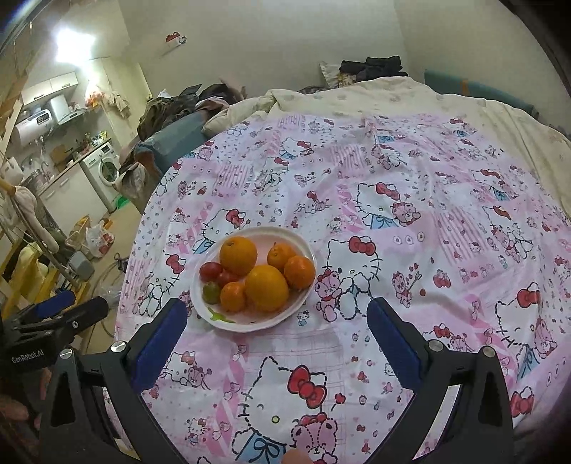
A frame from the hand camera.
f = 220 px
Need depth of point 449,166 from the camera.
A: 388 mm B: 1000 mm C: 623 mm
A
Depth reading at point 409,126?
A: 572 mm B: 1120 mm
A
please estimate depth for point 275,193
A: 226 mm B: 464 mm
B
How long would a straight line from point 409,126 to point 115,310 be?
A: 1200 mm B: 1702 mm C: 3419 mm D: 2412 mm
B
what depth is point 220,57 at
A: 1148 mm B: 374 mm C: 2011 mm D: 656 mm
A
If I'm looking through this camera, how far away is point 115,310?
A: 514 mm B: 1433 mm C: 1018 mm D: 724 mm
C
How far off is point 203,287 from whoever took this picture?
A: 675 mm B: 314 mm
B
How far into the scene is point 427,252, counting from the camera?
A: 271 mm B: 516 mm
A
